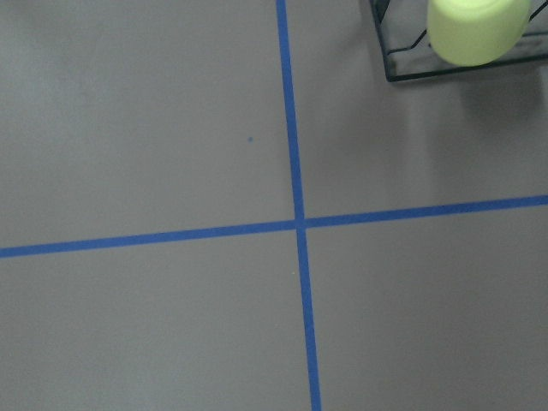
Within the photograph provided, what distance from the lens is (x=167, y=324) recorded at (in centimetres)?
41.6

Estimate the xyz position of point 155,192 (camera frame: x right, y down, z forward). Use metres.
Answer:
(-0.125, -0.016, 0.421)

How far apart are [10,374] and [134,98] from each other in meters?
0.323

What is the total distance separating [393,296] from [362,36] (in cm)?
27.1

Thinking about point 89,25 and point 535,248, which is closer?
point 535,248

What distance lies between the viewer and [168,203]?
1.377ft

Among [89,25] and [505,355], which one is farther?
[89,25]

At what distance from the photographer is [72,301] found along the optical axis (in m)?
0.421

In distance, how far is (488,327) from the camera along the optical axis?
401 millimetres

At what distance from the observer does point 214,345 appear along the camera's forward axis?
0.413m

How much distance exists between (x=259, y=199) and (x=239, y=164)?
0.042 m

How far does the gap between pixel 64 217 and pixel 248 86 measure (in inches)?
9.46

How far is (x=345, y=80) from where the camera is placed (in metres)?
0.413

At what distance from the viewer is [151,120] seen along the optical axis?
1.387 feet

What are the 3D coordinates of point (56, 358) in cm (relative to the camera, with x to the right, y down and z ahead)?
(-23.1, 16.1, 42.1)

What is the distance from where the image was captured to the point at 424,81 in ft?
1.344

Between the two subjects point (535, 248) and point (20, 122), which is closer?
point (535, 248)

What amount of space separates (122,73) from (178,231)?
0.181 meters

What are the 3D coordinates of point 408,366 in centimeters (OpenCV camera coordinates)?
(13.7, 16.2, 40.4)

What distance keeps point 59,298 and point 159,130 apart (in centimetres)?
20.8

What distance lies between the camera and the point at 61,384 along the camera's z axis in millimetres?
420
